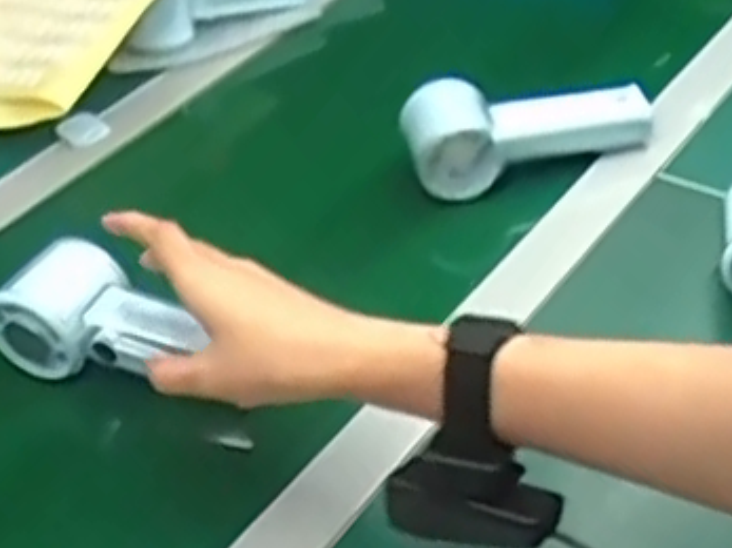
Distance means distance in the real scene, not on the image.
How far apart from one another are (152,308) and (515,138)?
250 mm

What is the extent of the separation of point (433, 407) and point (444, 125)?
0.323 metres

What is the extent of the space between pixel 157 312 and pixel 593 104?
0.310 metres

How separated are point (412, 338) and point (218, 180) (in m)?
0.774

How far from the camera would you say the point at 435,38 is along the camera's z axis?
43.11 inches

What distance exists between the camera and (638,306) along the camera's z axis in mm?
841

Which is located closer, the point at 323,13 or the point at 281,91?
the point at 323,13

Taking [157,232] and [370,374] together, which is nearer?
[370,374]

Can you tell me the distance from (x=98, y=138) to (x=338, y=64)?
0.301 meters

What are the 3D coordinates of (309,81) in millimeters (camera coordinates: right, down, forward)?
(-52, -180, 1127)

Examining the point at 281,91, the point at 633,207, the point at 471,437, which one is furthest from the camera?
the point at 281,91

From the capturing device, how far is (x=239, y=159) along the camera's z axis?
1.214 metres

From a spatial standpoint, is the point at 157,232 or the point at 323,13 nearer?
the point at 157,232

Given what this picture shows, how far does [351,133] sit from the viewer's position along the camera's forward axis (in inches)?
46.02

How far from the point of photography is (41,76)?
2.824ft

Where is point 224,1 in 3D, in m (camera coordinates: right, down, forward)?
(-0.114, -0.222, 0.987)

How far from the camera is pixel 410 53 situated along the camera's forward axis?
43.27 inches

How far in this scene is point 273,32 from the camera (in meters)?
0.975

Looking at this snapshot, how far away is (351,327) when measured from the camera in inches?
20.19

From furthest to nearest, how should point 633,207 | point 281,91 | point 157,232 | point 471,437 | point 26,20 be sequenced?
point 281,91 → point 26,20 → point 633,207 → point 157,232 → point 471,437

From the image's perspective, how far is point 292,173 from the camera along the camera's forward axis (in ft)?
3.995

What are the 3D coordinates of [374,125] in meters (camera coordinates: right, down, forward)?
(0.009, -0.143, 1.153)

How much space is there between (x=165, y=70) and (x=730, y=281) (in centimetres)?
50.9
